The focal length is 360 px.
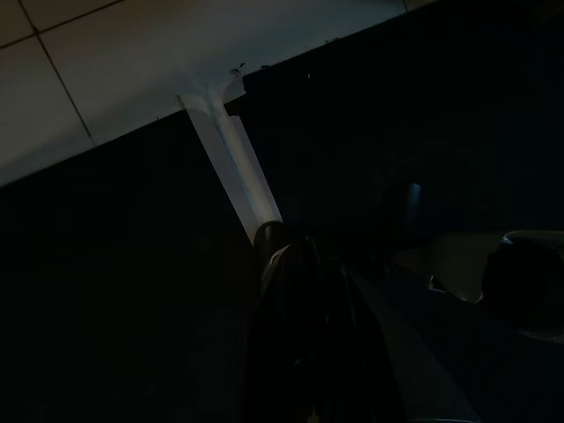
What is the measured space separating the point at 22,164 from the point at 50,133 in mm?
72

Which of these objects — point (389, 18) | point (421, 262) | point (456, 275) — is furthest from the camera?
point (389, 18)

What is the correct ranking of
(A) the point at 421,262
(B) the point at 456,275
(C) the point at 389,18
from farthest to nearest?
(C) the point at 389,18 > (A) the point at 421,262 > (B) the point at 456,275

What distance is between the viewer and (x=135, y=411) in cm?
72.0

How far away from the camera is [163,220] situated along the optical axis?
653 millimetres

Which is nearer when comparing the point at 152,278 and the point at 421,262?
the point at 421,262

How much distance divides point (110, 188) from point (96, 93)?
163mm

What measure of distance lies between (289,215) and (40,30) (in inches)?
20.56

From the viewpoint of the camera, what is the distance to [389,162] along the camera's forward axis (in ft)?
2.258

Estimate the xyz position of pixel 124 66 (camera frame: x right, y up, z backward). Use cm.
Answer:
(-27.0, 24.7, -60.8)

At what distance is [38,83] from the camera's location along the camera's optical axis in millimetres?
599

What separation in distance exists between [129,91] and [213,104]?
0.476 feet

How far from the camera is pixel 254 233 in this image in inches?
26.83

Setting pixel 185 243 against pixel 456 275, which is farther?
pixel 185 243

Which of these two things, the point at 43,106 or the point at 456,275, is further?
the point at 43,106

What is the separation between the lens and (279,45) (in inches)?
24.86

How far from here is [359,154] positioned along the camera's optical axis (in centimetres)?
67.9

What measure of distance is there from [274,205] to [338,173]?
0.451 ft

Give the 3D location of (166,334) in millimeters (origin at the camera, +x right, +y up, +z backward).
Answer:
(-226, -241, -695)

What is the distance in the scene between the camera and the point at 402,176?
69.6 centimetres

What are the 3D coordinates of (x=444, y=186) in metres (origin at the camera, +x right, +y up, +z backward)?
(0.323, 0.049, -0.709)

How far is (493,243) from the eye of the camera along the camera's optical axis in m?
0.390

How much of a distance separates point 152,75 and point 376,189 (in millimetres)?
458
